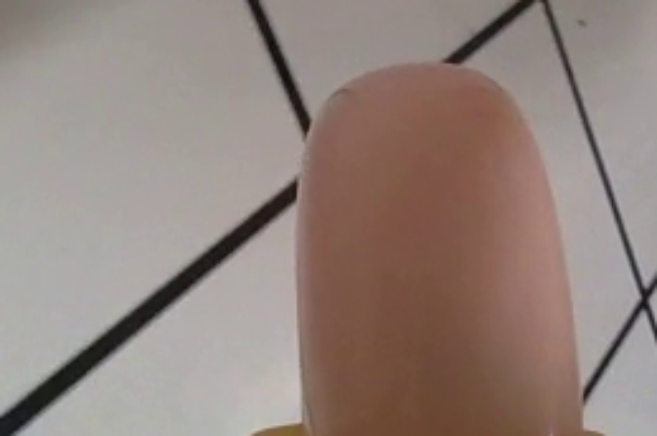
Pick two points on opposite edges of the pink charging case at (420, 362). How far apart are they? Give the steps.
Real size ≈ 2.0 cm
Edges: (303, 370), (576, 353)
Size in pixels = sqrt((576 - 303)^2 + (370 - 353)^2) = 274 px
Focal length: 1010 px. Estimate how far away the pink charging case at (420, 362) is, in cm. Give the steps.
Distance from the camera = focal length * real size / size in pixels = 1010 * 2.0 / 274 = 7.4 cm
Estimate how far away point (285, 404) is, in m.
0.19
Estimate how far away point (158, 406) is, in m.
0.16
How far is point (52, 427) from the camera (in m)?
0.15
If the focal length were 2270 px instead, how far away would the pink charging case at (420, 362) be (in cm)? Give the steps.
Distance from the camera = focal length * real size / size in pixels = 2270 * 2.0 / 274 = 16.6 cm
